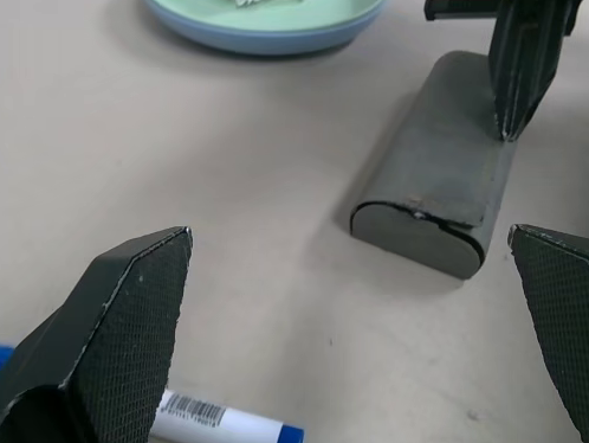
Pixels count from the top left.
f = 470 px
[request] How much distance separates the camera from point (252, 327) (mm)? Reply in plain English.
[reply] Estimated at 181 millimeters.
[request] Which is the more faraway one, point (122, 355) or point (437, 261)? Reply in plain English.
[reply] Point (437, 261) is farther.
[request] What's the as-the-crow-flies distance from point (437, 261) to point (309, 198) (mm)? Reply in plain English.
[reply] My estimate is 68 millimeters.
[request] What's the distance from my viewpoint to point (247, 17) (mm)? Reply in plain English.
[reply] Depth: 332 millimeters.
